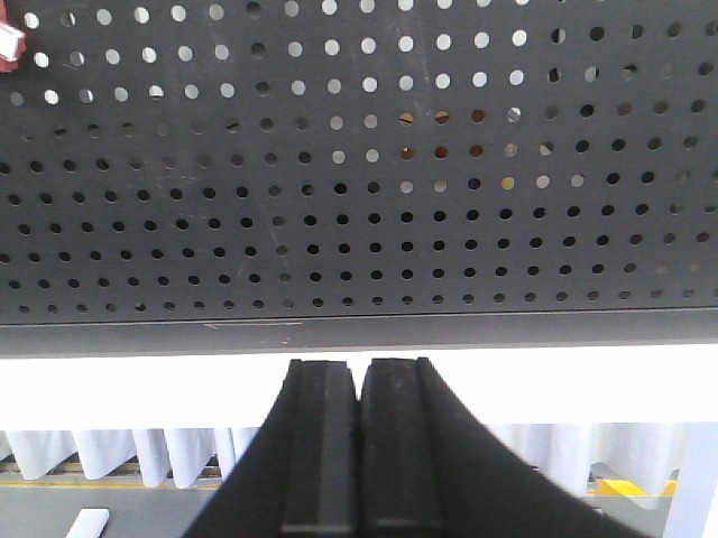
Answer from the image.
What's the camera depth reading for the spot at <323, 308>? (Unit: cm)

29.4cm

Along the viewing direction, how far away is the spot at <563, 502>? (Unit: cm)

6.7cm

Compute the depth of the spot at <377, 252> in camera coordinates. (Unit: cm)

27.9cm

